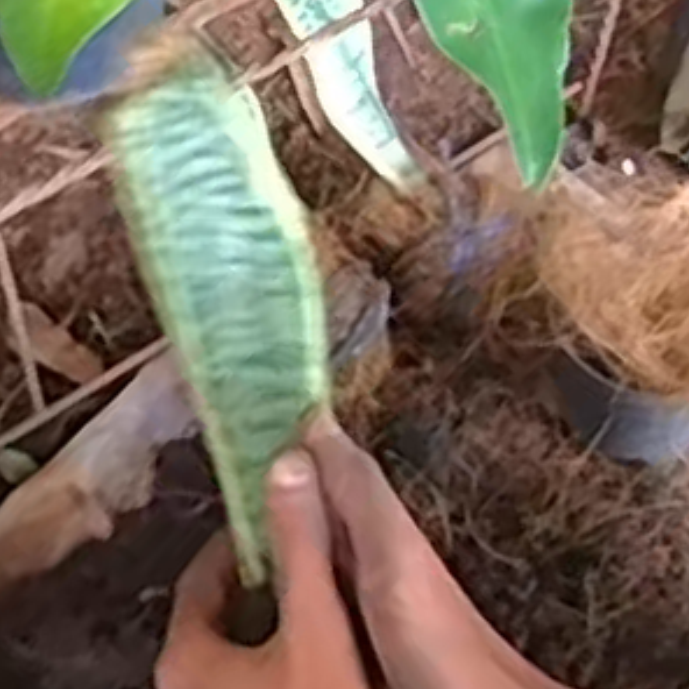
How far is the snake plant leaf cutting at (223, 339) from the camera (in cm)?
51.2
